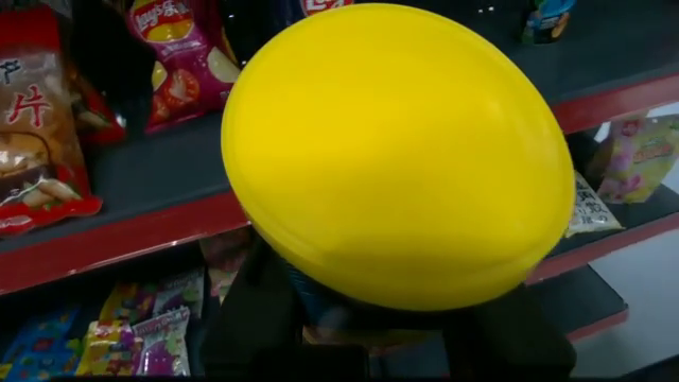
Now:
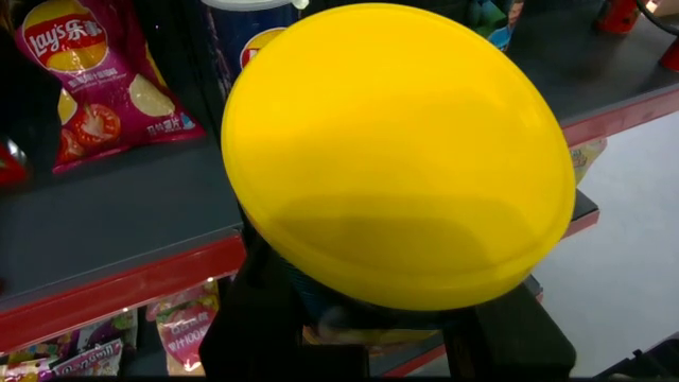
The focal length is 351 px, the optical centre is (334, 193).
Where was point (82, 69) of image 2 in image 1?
[172, 39]
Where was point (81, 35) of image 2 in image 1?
[173, 12]
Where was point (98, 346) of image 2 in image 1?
[169, 312]
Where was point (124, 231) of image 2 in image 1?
[197, 171]
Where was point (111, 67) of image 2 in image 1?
[195, 39]
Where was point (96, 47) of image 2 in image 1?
[184, 22]
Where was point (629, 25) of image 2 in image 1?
out of view
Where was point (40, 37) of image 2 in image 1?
[144, 15]
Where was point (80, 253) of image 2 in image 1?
[161, 186]
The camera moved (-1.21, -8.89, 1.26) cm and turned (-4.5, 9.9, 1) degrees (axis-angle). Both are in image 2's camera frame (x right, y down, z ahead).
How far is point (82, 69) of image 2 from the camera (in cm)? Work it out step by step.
Same point in image 1: (172, 39)
Lens distortion: small
With the camera's turn undone = (172, 39) rotated by (4.5, -9.9, -1) degrees = (79, -10)
Shift in y = -10 - 69 = -79 px
Pixels from centre = -10 - 193 = -203 px
Depth = (focal length * move down - pixels from centre * move ahead) / shift = (351 * (-8.89) - (-203) * 1.26) / (-79) = (-3120.39 - (-255.78)) / (-79) = -2864.61 / (-79) = 36.3 cm
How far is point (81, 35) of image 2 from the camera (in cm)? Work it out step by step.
Same point in image 1: (173, 12)
Lens distortion: small
With the camera's turn undone = (173, 12) rotated by (4.5, -9.9, -1) degrees = (78, -43)
Shift in y = -43 - 35 = -78 px
Pixels from centre = -43 - 193 = -236 px
Depth = (focal length * move down - pixels from centre * move ahead) / shift = (351 * (-8.89) - (-236) * 1.26) / (-78) = (-3120.39 - (-297.36)) / (-78) = -2823.03 / (-78) = 36.2 cm
